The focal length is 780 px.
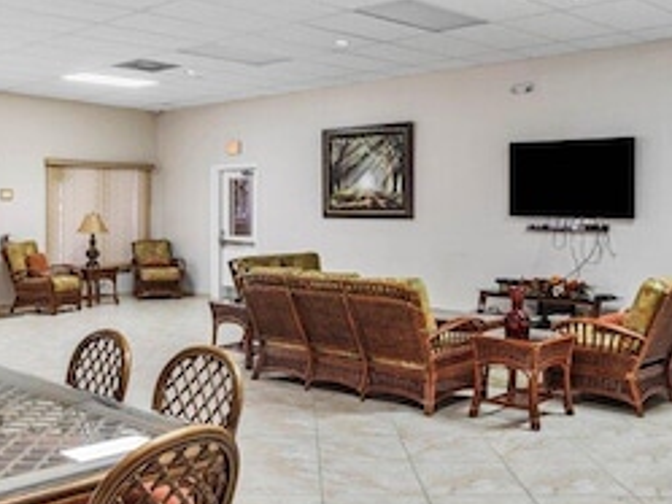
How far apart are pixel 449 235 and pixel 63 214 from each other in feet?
18.3

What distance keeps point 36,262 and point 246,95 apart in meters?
3.60

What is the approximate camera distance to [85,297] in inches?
430

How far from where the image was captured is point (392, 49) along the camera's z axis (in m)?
7.55

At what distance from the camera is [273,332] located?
20.4ft

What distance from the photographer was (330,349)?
5870 millimetres

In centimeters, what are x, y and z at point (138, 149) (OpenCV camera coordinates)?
(-310, -161, 1190)

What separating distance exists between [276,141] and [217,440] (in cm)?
903

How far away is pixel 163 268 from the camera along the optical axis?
37.6ft

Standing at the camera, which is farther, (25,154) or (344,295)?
(25,154)

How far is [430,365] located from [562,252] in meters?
3.25

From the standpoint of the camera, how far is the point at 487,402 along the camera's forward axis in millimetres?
5568

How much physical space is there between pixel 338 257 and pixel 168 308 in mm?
2518

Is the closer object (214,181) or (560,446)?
(560,446)

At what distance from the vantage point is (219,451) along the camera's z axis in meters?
1.85

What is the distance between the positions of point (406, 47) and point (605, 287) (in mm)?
3009

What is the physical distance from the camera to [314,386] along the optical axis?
6086 millimetres

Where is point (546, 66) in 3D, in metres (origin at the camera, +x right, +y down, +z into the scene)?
(2.13, -1.92, 8.01)

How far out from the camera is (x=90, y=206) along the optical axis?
446 inches

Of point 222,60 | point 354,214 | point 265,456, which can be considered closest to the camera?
point 265,456

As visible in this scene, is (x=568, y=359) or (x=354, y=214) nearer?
(x=568, y=359)

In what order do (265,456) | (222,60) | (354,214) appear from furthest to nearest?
(354,214) > (222,60) > (265,456)

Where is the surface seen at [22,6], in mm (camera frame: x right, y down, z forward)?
(-2380, -1863, 5656)
